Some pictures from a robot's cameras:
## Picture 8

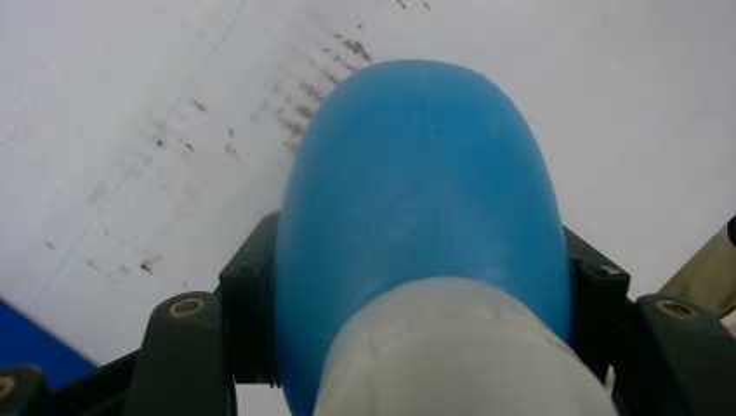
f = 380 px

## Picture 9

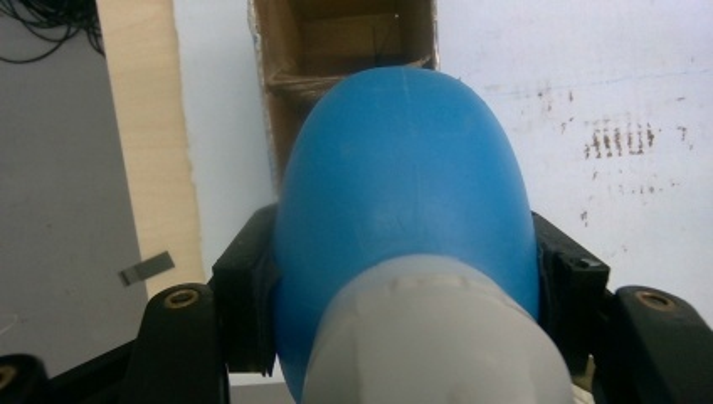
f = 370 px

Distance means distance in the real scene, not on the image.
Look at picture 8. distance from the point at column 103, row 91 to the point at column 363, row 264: 22 centimeters
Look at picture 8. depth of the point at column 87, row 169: 22 centimeters
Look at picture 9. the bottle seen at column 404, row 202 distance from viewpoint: 8 centimeters
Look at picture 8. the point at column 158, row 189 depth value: 22 centimeters
